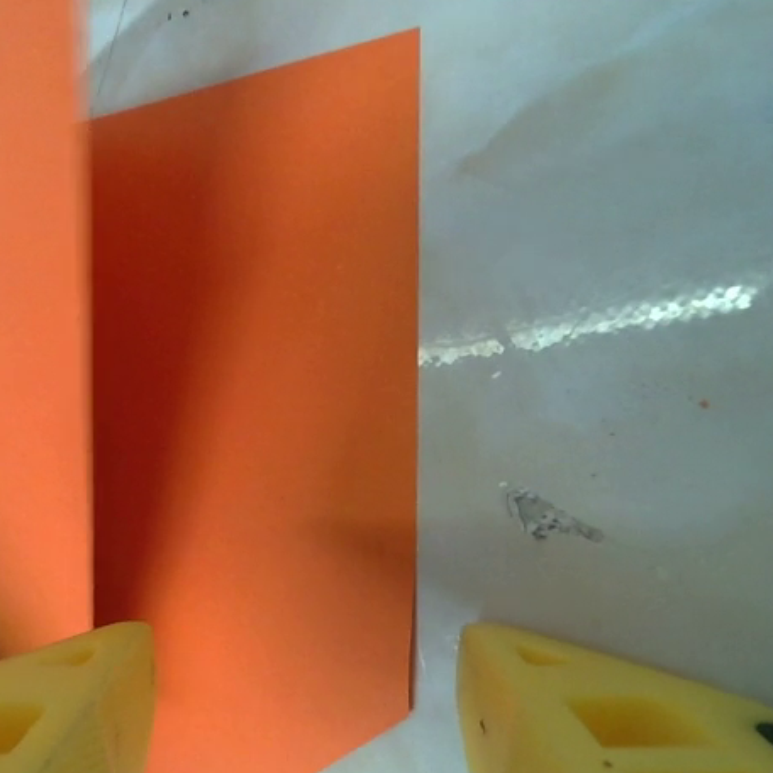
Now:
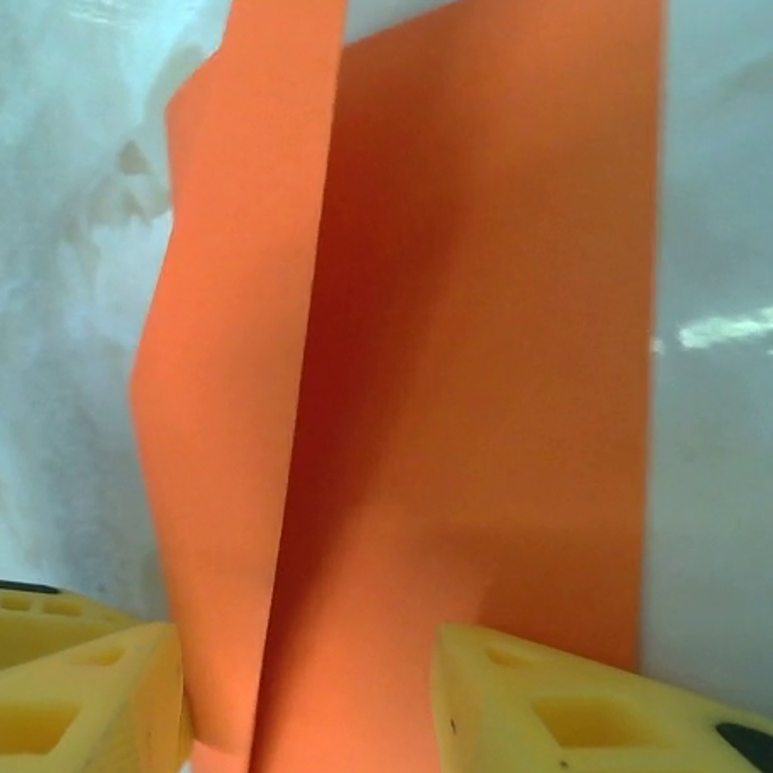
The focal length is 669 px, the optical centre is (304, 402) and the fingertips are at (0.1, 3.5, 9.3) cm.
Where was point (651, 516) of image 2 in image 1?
[415, 507]
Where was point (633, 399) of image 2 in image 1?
[400, 413]
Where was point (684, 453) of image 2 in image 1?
[435, 456]
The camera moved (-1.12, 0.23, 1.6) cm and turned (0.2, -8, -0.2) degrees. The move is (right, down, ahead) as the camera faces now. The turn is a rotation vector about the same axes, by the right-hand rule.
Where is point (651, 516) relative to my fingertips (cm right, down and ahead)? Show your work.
Same point in image 1: (415, 507)
Lens distortion: small
With the camera's turn undone = (415, 507) rotated by (-0.2, 8, 0.2) degrees = (514, 514)
Shift in x = 514 - 651 = -137 px
Pixels from centre = 514 - 304 = 210 px
Depth = (focal length * move right - pixels from centre * move ahead) / shift = (669 * (-1.12) - 210 * 1.6) / (-137) = (-749.28 - 336) / (-137) = -1085.28 / (-137) = 7.9 cm
Right of the camera = (x - centre x) * depth / focal length = (651 - 304) * 7.9 / 669 = 4.1 cm
Down from the camera = (y - centre y) * depth / focal length = (516 - 402) * 7.9 / 669 = 1.3 cm
Offset = (right, down, depth) - fingertips = (4.1, 1.3, 7.9) - (0.1, 3.5, 9.3) = (4.0, -2.2, -1.4) cm
If I closed now, would that point be between the fingertips? no
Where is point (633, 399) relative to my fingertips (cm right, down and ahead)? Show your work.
Same point in image 1: (400, 413)
Lens distortion: small
With the camera's turn undone = (400, 413) rotated by (-0.2, 8, 0.2) degrees = (498, 416)
Shift in x = 498 - 633 = -135 px
Pixels from centre = 498 - 304 = 194 px
Depth = (focal length * move right - pixels from centre * move ahead) / shift = (669 * (-1.12) - 194 * 1.6) / (-135) = (-749.28 - 310.4) / (-135) = -1059.68 / (-135) = 7.8 cm
Right of the camera = (x - centre x) * depth / focal length = (633 - 304) * 7.8 / 669 = 3.8 cm
Down from the camera = (y - centre y) * depth / focal length = (399 - 402) * 7.8 / 669 = 0.0 cm
Offset = (right, down, depth) - fingertips = (3.8, 0.0, 7.8) - (0.1, 3.5, 9.3) = (3.7, -3.5, -1.5) cm
If I closed now, would that point be between the fingertips? no
